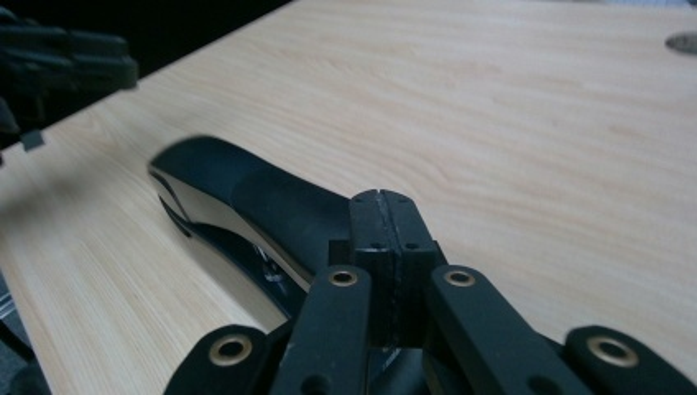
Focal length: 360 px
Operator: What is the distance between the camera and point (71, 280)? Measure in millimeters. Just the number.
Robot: 247
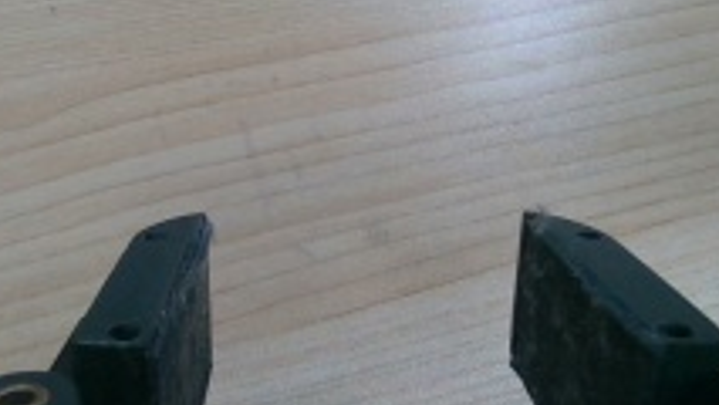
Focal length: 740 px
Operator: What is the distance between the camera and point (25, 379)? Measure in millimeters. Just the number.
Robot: 67
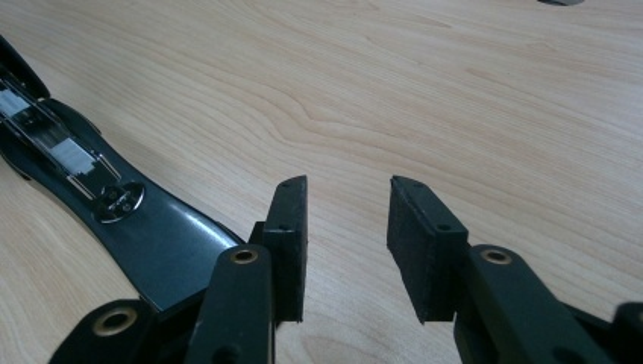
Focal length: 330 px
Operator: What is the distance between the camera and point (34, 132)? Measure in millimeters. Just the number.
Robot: 177
